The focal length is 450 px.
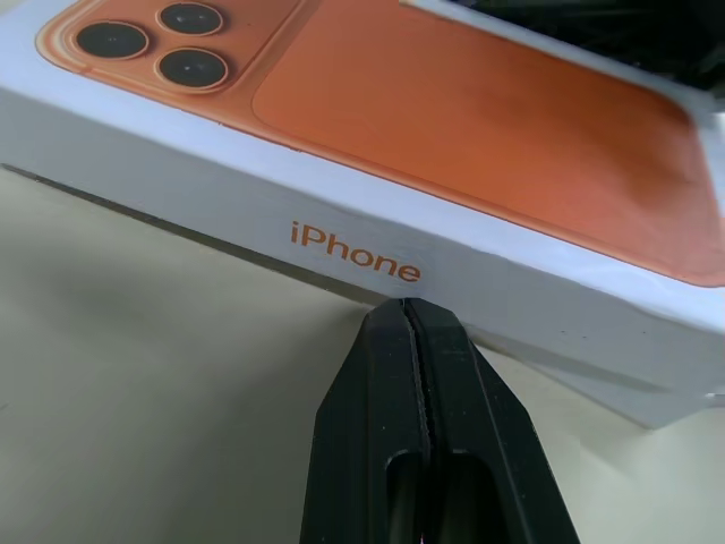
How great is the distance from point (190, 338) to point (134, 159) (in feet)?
0.13

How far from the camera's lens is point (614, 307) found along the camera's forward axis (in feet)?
0.26

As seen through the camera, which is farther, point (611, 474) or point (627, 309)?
point (611, 474)

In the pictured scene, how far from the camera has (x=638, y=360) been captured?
88 mm

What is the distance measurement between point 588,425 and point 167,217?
11.1cm

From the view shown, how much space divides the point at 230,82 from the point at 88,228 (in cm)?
4.9

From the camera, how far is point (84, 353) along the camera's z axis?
0.300 ft

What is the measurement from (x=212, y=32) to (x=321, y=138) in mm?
40

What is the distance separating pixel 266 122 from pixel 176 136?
0.02 m

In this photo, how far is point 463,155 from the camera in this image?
0.298ft

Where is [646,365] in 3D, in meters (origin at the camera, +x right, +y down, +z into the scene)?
(0.057, 0.018, 0.089)

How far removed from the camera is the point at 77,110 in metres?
0.08

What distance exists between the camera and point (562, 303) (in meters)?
0.08

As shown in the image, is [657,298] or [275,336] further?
[275,336]

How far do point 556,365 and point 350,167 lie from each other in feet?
0.21

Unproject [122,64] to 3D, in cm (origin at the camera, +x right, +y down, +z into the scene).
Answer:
(-4.8, -4.3, 8.9)

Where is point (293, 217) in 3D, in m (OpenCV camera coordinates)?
(-0.013, -0.011, 0.085)

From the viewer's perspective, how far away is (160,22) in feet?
0.32

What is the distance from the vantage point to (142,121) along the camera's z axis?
8.2cm

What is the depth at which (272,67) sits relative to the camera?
0.313 ft

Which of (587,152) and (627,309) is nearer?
(627,309)
